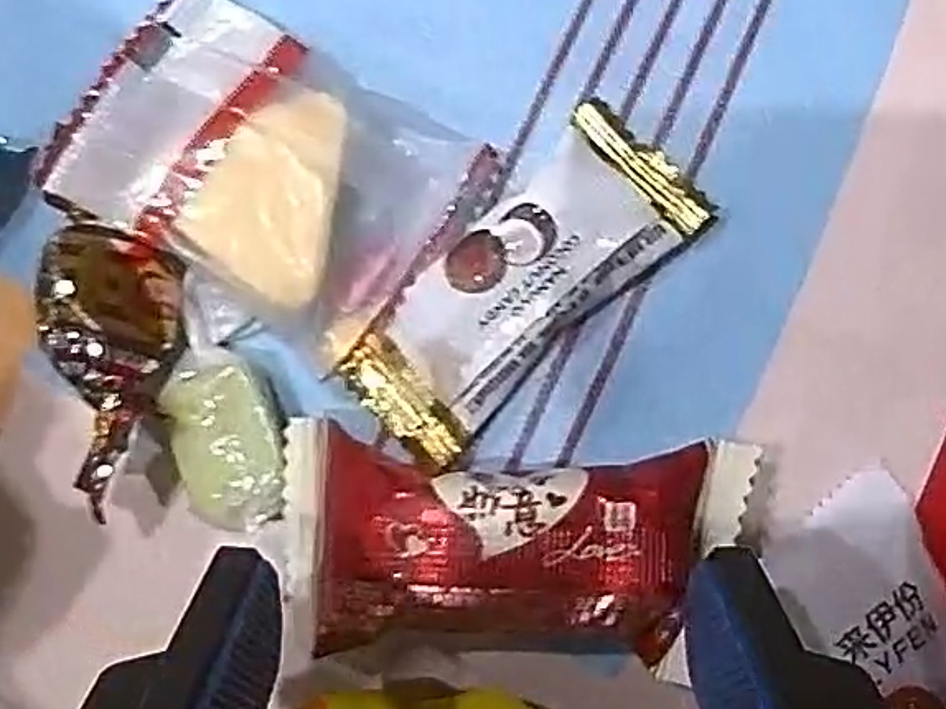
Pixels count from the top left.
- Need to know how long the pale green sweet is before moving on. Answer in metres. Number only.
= 0.027
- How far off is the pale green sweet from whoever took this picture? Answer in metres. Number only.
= 0.148
